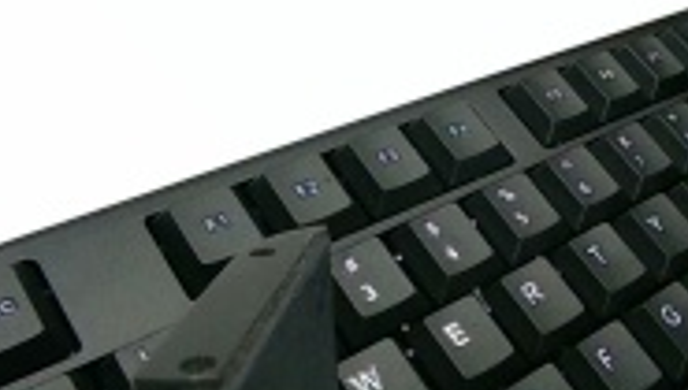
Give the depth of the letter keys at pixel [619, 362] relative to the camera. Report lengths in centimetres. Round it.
15 centimetres from the camera.

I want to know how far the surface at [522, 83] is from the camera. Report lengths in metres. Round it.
That's 0.19 metres.

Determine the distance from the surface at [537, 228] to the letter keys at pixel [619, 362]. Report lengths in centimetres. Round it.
Roughly 3 centimetres.

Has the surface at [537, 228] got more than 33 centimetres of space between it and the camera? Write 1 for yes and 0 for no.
0

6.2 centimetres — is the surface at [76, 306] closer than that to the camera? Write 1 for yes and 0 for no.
0

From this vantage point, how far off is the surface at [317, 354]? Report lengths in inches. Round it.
Roughly 4 inches from the viewpoint.

